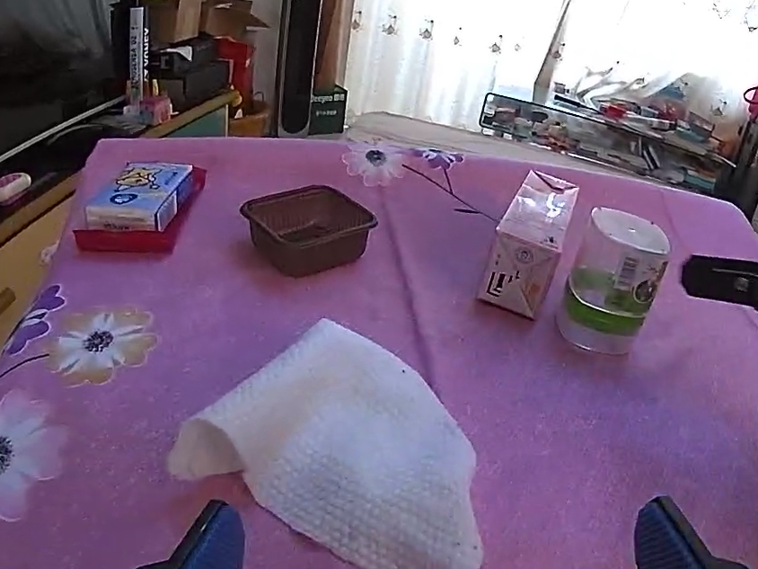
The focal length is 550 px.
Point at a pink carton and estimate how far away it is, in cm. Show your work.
Location: (534, 224)
Opposite edges: (497, 234), (560, 253)
Span in the image = √((560 − 497)² + (253 − 234)²) = 66 px
Real span ≈ 3.7 cm
Depth = focal length × real span ÷ span in the image = 550 × 3.7 ÷ 66 = 30.8 cm
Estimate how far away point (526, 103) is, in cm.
245.9
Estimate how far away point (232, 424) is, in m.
0.175
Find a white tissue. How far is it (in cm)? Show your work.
Location: (339, 439)
Opposite edges: (234, 388), (471, 510)
Span in the image = √((471 − 234)² + (510 − 388)²) = 267 px
Real span ≈ 9.6 cm
Depth = focal length × real span ÷ span in the image = 550 × 9.6 ÷ 267 = 19.8 cm
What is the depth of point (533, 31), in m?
2.421
